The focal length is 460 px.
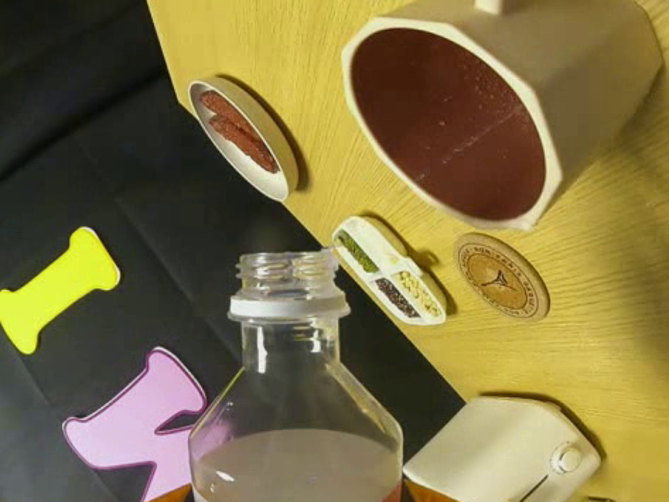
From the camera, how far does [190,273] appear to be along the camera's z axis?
2.609ft

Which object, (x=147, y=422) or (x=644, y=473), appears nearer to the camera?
(x=644, y=473)

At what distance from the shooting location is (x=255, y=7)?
1.101 feet

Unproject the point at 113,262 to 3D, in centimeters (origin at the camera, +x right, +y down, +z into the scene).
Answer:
(-41.4, 1.6, 80.6)

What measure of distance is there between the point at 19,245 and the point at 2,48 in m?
0.490

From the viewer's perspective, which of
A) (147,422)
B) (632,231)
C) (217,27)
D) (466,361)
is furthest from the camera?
(147,422)

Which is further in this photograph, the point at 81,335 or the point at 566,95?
the point at 81,335

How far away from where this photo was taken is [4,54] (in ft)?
2.243

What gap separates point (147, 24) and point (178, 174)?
0.434 meters

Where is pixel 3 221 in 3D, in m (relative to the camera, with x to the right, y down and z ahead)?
(-0.733, -0.100, 0.847)

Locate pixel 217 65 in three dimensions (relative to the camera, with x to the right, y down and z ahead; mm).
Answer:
(-131, -251, 489)

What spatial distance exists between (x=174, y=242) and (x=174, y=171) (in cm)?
17.5

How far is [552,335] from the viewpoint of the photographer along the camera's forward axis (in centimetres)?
37.2

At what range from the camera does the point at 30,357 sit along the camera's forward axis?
74.0 centimetres

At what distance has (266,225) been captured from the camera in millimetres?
826

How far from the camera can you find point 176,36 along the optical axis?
0.508 m

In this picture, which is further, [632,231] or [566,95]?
[632,231]

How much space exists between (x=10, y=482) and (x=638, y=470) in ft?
3.488

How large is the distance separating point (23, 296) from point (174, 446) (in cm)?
46.8

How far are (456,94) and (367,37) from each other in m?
0.053

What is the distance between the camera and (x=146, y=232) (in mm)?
826

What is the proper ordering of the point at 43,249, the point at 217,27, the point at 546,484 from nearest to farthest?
the point at 546,484 < the point at 217,27 < the point at 43,249

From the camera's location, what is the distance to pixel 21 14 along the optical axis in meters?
0.641
